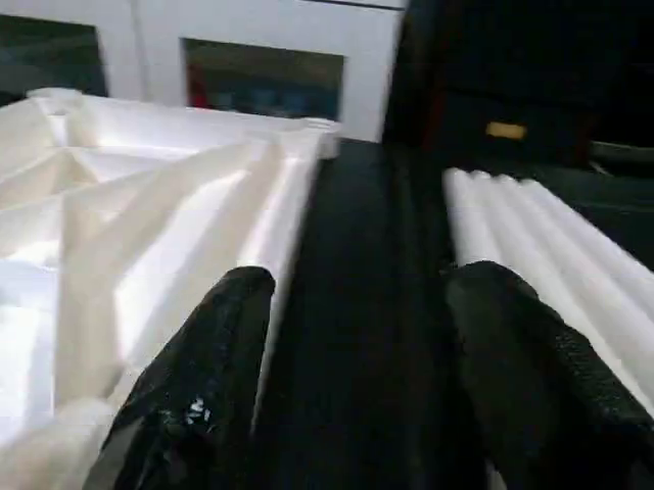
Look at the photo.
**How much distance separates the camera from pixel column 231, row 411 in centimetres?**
6.2

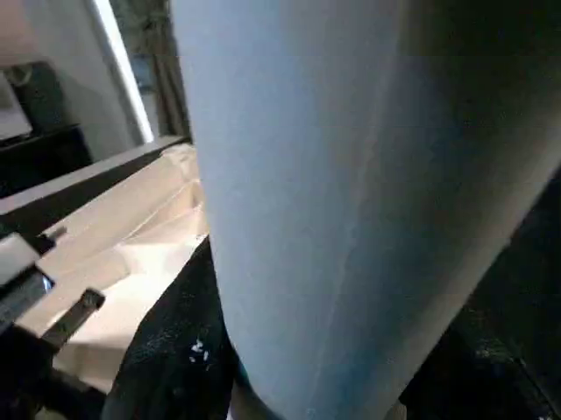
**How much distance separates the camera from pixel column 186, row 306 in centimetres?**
7.6

